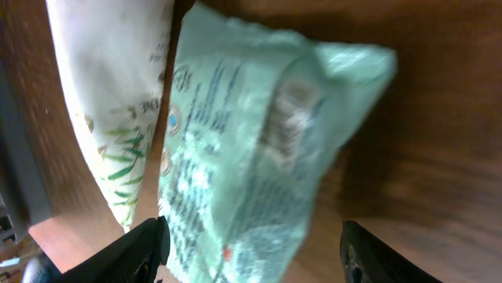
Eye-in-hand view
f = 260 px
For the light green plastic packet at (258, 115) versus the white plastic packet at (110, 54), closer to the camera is the light green plastic packet.
